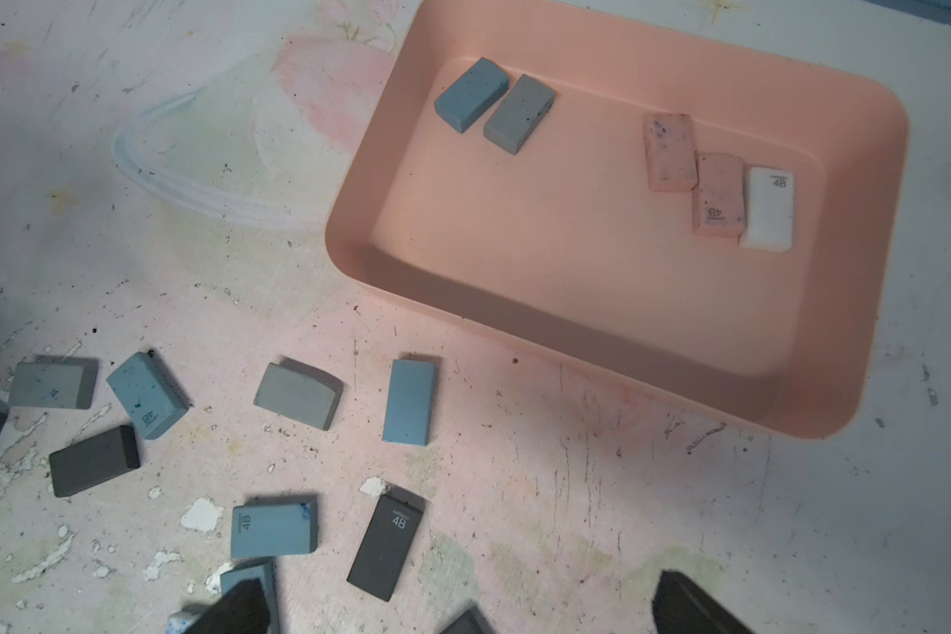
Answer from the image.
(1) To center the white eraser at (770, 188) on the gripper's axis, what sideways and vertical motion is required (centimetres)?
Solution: 19 centimetres right, 7 centimetres up
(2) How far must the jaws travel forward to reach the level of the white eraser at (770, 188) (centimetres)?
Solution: about 20 centimetres
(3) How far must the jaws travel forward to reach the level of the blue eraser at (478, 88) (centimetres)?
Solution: about 25 centimetres
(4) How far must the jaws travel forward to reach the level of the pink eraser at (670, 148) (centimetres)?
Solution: about 22 centimetres
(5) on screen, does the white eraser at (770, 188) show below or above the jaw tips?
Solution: above
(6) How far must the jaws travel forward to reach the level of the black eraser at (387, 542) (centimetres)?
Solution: about 9 centimetres
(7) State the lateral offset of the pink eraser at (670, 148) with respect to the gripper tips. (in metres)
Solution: 0.14 metres right
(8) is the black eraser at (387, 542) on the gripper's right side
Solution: no
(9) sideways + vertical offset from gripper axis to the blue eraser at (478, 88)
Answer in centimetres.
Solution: 2 centimetres right, 12 centimetres up
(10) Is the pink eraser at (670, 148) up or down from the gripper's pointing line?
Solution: up
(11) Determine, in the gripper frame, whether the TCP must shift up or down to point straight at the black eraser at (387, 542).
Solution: down
